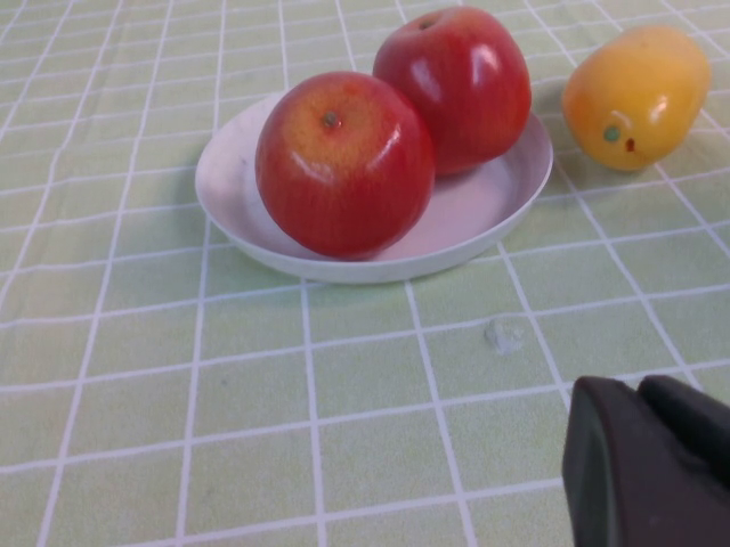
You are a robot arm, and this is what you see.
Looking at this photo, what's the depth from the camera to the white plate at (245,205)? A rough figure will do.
15 inches
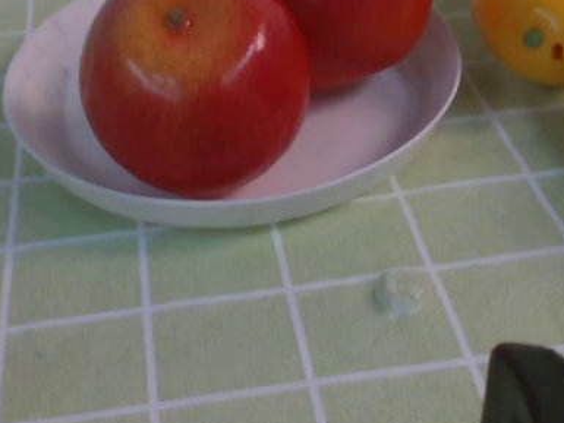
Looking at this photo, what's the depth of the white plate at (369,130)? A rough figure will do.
14 inches
